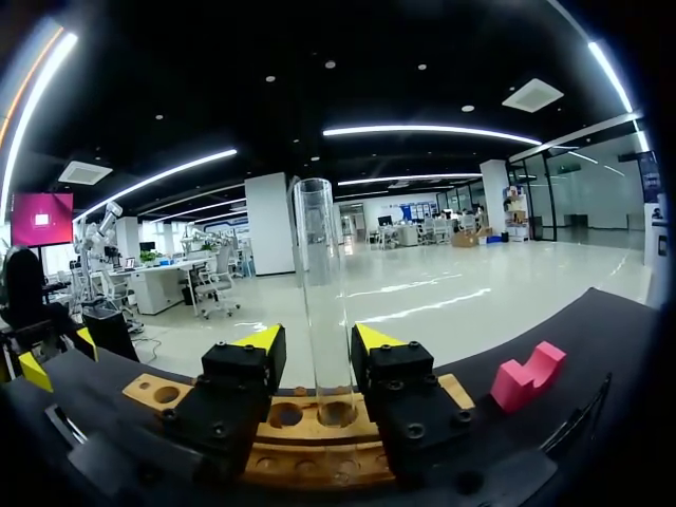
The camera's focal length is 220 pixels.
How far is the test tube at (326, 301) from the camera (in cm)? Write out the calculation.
Physical size ~ 1.7 cm
Edge pixels: (305, 304), (343, 300)
Size in the image = sqrt((343 - 305)**2 + (304 - 300)**2) = 38 px
Depth = focal length * physical size / size in the image = 220 * 1.7 / 38 = 9.8 cm
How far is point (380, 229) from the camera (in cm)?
557.9
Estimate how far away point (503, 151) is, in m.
4.10
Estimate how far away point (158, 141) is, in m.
2.47
